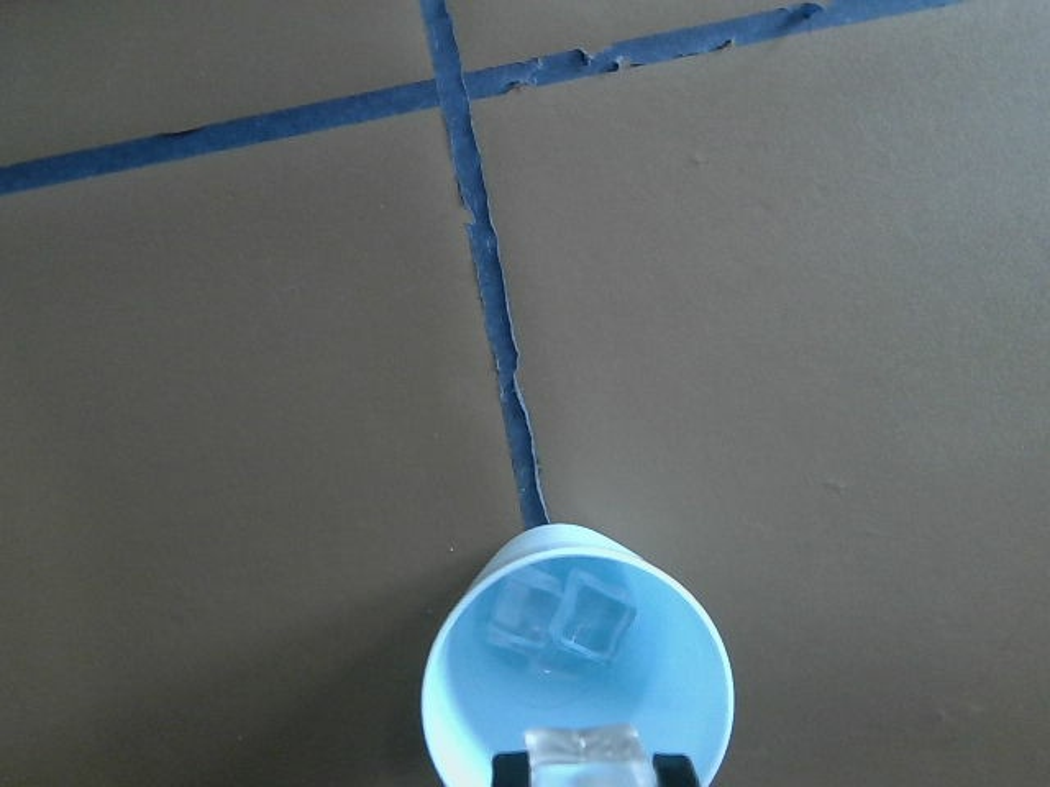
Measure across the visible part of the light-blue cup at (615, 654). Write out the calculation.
True size ≈ 7.3 cm
Opposite edges: (428, 656), (725, 654)
Size in pixels = √((725 − 428)² + (656 − 654)²) = 297 px
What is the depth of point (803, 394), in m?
0.268
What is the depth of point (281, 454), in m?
0.268
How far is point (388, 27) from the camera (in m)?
0.264
